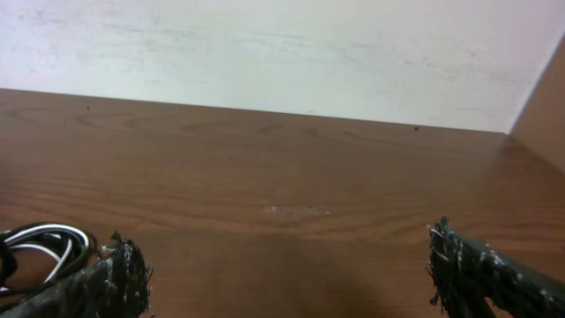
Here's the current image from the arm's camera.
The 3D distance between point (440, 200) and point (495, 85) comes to 34 cm.
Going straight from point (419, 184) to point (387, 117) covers 22 cm.
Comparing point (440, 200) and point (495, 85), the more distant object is point (495, 85).
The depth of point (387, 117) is 62 cm.
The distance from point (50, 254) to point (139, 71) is 40 cm.
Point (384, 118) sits 62 cm from the camera.
